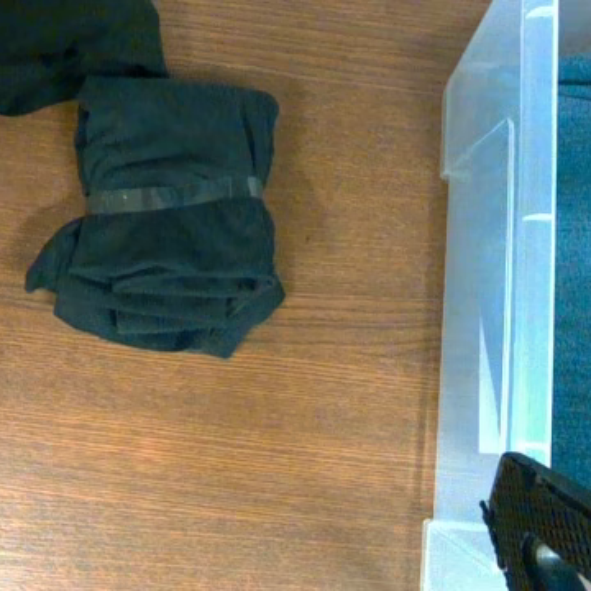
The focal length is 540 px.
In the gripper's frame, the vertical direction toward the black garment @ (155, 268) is down.
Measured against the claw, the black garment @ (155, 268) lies left.
